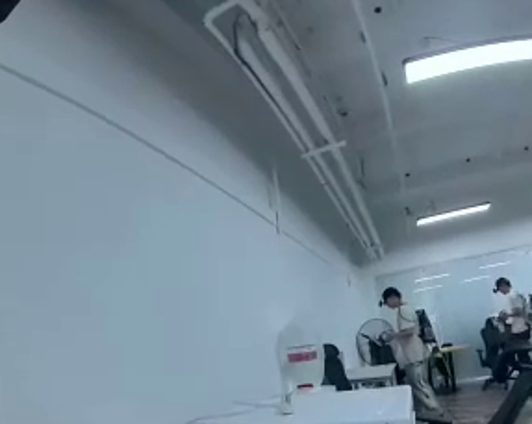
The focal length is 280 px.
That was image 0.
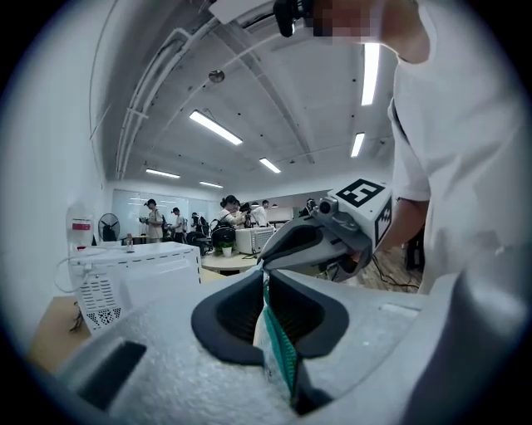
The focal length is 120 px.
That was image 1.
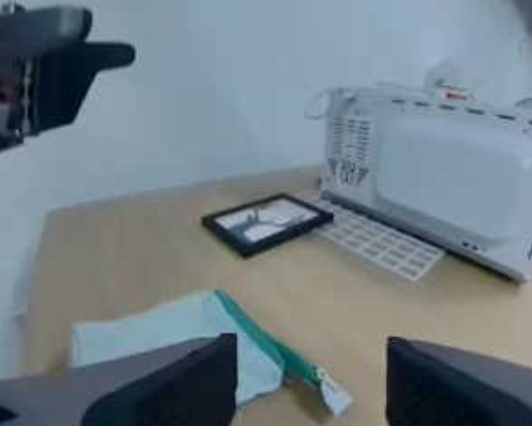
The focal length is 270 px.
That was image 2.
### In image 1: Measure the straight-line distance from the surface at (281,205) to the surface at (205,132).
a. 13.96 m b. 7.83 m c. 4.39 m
c

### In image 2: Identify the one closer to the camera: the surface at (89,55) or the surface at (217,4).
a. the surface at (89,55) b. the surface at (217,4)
a

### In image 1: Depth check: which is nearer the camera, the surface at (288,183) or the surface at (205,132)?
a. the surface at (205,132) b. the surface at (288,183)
a

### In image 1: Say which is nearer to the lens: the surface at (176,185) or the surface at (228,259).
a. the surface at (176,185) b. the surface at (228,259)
b

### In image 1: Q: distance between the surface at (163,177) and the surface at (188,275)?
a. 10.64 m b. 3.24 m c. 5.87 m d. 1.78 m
c

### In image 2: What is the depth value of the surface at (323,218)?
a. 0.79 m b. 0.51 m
b

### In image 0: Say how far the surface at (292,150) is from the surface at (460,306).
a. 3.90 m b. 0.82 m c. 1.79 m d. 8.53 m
a

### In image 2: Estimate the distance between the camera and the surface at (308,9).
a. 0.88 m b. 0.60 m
a

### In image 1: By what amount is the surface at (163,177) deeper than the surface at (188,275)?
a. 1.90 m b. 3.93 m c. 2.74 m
b

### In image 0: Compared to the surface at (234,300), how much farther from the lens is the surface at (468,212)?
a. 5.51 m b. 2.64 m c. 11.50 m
b

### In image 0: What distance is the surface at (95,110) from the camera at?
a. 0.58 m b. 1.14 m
b

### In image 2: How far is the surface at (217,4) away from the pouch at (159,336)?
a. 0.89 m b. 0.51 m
a

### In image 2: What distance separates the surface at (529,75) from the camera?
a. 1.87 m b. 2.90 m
b

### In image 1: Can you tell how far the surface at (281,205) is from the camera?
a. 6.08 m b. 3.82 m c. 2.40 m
a

